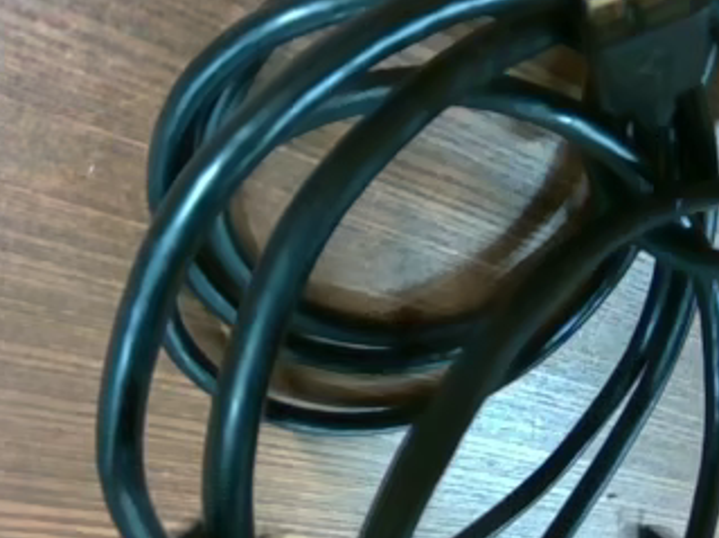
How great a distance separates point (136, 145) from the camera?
0.13 m

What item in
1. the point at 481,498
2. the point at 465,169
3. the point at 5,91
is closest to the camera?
the point at 5,91

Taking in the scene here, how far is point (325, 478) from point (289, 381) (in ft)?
0.12

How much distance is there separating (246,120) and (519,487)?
14.3 centimetres

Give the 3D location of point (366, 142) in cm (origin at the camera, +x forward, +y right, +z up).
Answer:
(9.4, 0.1, 1.6)

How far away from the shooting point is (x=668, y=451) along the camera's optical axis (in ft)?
0.69

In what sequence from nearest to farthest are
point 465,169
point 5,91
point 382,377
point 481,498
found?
point 5,91 → point 465,169 → point 382,377 → point 481,498

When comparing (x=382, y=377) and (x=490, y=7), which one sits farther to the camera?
(x=382, y=377)

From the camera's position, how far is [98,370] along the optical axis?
154 millimetres

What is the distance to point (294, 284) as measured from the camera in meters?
0.09

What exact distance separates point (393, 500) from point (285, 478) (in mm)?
101

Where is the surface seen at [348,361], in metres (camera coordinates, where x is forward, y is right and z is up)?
(0.157, -0.002, -0.020)

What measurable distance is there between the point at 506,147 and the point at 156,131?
6.4 centimetres

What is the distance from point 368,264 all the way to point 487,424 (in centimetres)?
6.3

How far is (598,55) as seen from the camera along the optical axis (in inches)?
3.87

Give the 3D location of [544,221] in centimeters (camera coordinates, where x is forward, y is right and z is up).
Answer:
(15.2, 3.9, 1.0)

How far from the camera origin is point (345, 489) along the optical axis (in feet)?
0.63

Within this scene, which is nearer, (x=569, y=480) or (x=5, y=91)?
(x=5, y=91)

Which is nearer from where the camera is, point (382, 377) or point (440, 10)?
point (440, 10)

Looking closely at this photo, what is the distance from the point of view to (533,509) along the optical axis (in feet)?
0.70

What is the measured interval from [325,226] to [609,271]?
82 millimetres

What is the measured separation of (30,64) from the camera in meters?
0.12

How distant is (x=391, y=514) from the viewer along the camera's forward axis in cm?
8.7
